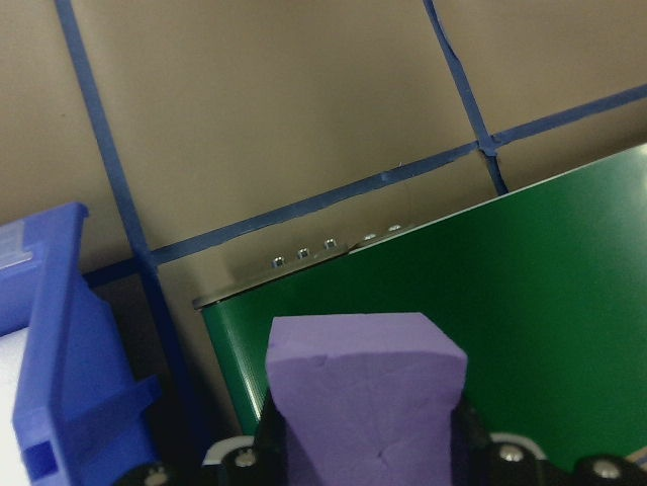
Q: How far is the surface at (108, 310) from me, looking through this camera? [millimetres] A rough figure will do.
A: 278 mm
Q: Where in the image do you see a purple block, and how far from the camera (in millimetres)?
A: (364, 394), 133 mm
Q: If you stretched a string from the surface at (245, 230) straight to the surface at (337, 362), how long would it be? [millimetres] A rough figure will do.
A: 183 mm
